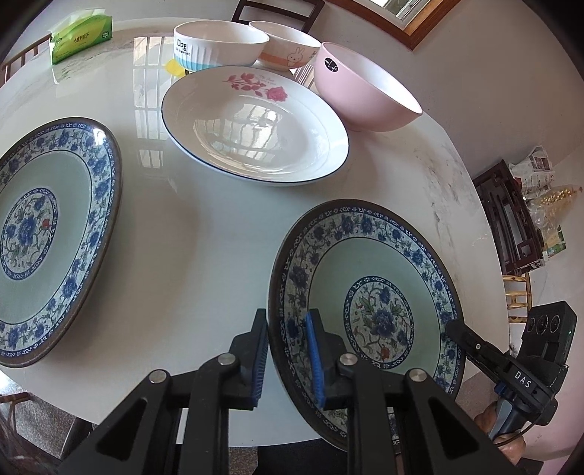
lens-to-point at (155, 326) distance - 104 mm
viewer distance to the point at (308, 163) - 198 mm
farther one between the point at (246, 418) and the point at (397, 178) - The point at (397, 178)
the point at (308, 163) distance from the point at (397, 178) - 140 mm
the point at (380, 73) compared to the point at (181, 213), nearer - The point at (181, 213)
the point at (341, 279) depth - 159 mm
